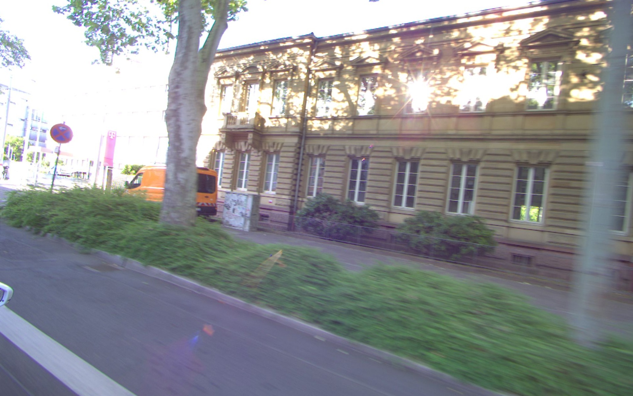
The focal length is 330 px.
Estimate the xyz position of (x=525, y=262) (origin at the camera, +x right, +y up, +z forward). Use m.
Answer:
(8.31, -2.13, 13.06)

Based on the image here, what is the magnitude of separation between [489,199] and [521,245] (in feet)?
6.76

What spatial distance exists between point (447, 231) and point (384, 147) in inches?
231

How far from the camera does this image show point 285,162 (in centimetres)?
1819

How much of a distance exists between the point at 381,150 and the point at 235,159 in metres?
9.27

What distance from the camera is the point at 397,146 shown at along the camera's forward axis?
51.2 ft

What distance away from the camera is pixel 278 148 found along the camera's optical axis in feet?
60.3

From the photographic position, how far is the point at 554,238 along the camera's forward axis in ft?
40.5

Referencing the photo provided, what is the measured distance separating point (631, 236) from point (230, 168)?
18.9m

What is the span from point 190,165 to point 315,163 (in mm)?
13607

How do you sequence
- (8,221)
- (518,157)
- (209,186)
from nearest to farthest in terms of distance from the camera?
1. (8,221)
2. (518,157)
3. (209,186)

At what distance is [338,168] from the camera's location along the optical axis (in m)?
17.0

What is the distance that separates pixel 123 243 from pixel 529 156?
14.1m

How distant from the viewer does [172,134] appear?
6774 millimetres

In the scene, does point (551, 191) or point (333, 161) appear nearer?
point (551, 191)

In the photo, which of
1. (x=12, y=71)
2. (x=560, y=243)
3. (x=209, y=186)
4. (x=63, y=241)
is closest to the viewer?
(x=63, y=241)

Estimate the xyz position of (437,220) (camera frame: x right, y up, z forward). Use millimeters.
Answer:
(4355, -497, 11863)

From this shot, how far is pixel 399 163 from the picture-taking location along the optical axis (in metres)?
18.2

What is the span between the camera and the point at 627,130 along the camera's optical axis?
10.7 feet

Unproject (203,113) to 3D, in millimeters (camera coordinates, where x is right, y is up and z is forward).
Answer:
(-2642, 2088, 7540)

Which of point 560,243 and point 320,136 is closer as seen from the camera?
point 560,243

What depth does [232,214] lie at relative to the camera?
580 inches

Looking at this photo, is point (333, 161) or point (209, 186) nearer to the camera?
point (209, 186)
